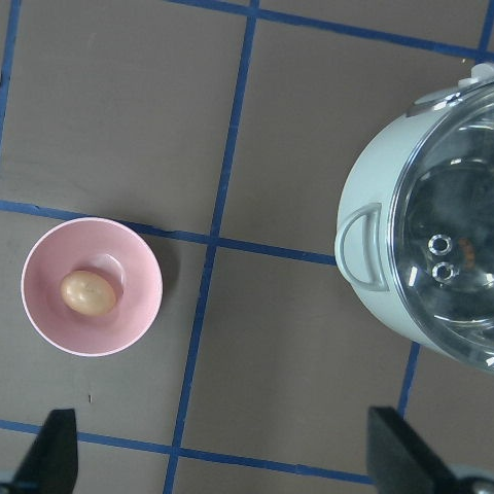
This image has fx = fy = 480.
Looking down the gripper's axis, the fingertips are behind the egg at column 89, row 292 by 32 cm.
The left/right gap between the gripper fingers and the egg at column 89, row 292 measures 11 cm left.
